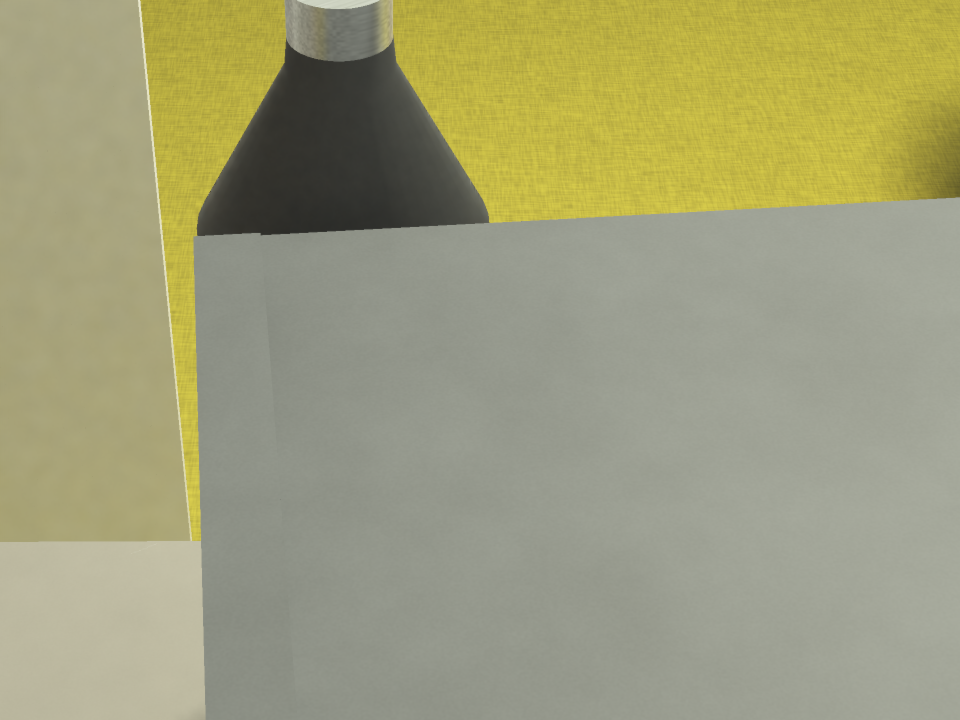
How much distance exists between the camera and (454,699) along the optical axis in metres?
0.367

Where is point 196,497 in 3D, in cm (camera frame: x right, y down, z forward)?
(-32.1, 15.6, 208.5)

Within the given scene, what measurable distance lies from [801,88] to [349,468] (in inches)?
99.53

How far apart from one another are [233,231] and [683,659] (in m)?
0.213

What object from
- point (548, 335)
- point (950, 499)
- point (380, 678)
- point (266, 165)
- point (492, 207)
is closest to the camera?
point (380, 678)

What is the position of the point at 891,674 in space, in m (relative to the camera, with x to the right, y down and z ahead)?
(0.084, 0.064, 0.376)

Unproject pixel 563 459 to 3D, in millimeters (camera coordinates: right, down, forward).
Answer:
(19, 23, 425)

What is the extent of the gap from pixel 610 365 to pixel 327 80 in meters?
0.121

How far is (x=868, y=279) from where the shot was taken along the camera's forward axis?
0.485 m

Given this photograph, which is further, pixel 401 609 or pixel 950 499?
pixel 950 499

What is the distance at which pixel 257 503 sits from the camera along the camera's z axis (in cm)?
41.0

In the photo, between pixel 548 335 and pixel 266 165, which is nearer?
pixel 548 335

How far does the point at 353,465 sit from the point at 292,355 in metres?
0.044

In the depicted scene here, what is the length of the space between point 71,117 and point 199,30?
5.073 ft

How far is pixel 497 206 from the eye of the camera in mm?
2570

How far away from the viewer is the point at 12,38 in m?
1.398

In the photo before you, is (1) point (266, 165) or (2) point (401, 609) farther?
(1) point (266, 165)

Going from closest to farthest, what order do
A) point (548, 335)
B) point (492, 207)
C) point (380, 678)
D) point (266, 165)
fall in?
point (380, 678), point (548, 335), point (266, 165), point (492, 207)

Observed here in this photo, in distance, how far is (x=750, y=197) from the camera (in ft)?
8.549

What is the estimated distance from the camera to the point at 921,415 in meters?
0.441

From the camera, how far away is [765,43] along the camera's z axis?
9.724 ft

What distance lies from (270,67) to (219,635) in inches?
100.30

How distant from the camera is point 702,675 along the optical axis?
37.4cm
